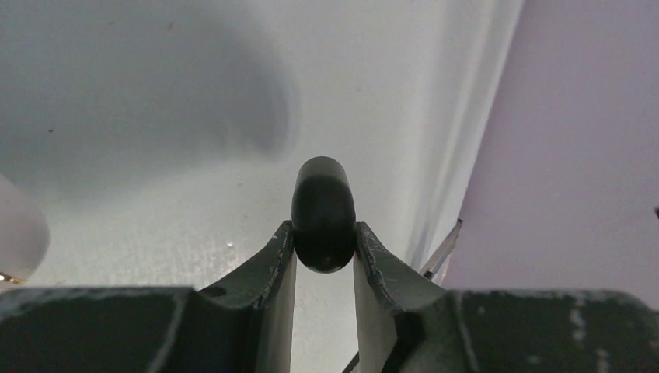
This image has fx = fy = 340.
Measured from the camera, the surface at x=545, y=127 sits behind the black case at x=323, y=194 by 52.8 centimeters.
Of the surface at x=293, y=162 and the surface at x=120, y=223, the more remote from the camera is the surface at x=293, y=162.
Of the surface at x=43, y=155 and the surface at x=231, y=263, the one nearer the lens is the surface at x=43, y=155.
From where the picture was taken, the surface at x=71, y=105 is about 9.3 centimeters away.
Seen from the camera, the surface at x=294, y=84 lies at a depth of 16.7 centimeters.
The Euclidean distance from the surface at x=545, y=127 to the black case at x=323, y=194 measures 68.7 centimeters.
